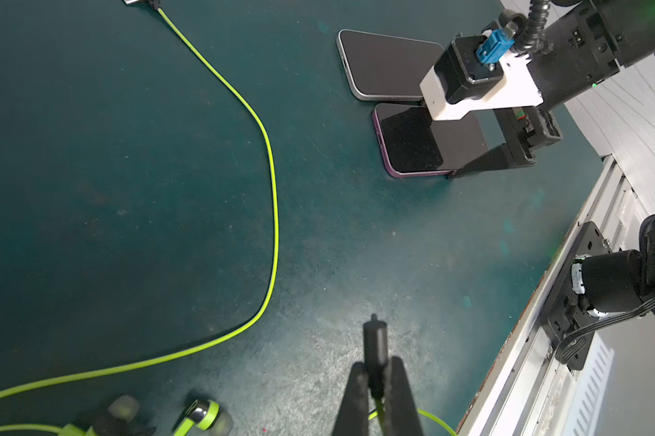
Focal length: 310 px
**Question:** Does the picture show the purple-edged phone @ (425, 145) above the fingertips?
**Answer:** yes

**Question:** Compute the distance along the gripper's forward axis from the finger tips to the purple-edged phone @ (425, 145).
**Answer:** 9.7 in

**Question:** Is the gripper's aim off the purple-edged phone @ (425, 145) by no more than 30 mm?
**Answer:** no

